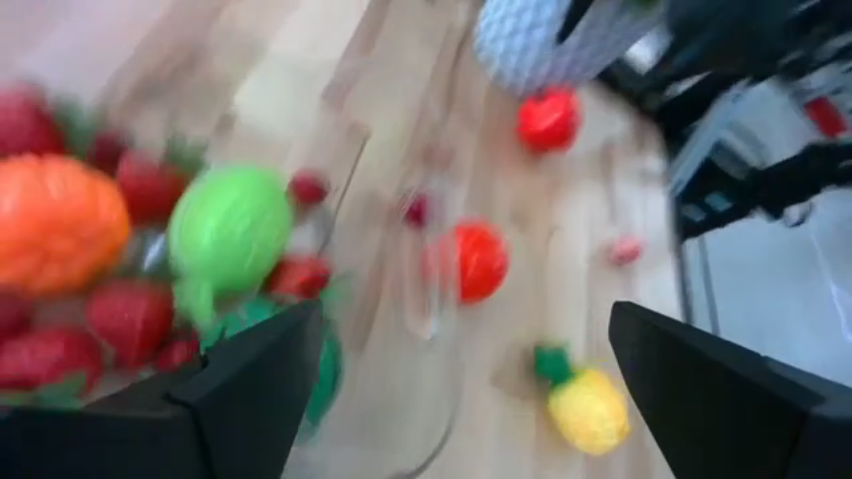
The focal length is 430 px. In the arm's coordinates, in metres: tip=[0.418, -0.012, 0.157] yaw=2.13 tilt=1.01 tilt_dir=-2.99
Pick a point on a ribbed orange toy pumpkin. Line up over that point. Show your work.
Ribbed orange toy pumpkin: pixel (63, 212)
Where the gripper would land: (298, 410)
Error right in the image: about -0.107 m
Error up in the image: about 0.044 m
Image right, in the arm's axes = (cos(yaw), sin(yaw)) = (cos(2.13), sin(2.13)) = (-0.531, 0.848)
Image up, in the arm's axes = (-sin(yaw), cos(yaw)) = (-0.848, -0.531)
Move = error right * image right + error up * image up = -0.107 * (-0.531, 0.848) + 0.044 * (-0.848, -0.531) = (0.020, -0.114) m
Goal = tip + move = (0.418, -0.012) + (0.020, -0.114) = (0.438, -0.126) m
Distance to move = sqrt(0.020^2 + (-0.114)^2) = 0.116 m
Already lined up (within 0.02 m)? 0.116 >= 0.02, so no
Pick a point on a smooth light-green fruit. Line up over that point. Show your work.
Smooth light-green fruit: pixel (232, 217)
Where the gripper would land: (298, 410)
Error right in the image: about -0.056 m
Error up in the image: about 0.068 m
Image right, in the arm's axes = (cos(yaw), sin(yaw)) = (cos(2.13), sin(2.13)) = (-0.531, 0.848)
Image up, in the arm's axes = (-sin(yaw), cos(yaw)) = (-0.848, -0.531)
Move = error right * image right + error up * image up = -0.056 * (-0.531, 0.848) + 0.068 * (-0.848, -0.531) = (-0.028, -0.084) m
Goal = tip + move = (0.418, -0.012) + (-0.028, -0.084) = (0.390, -0.096) m
Distance to move = sqrt((-0.028)^2 + (-0.084)^2) = 0.089 m
Already lined up (within 0.02 m)? 0.089 >= 0.02, so no
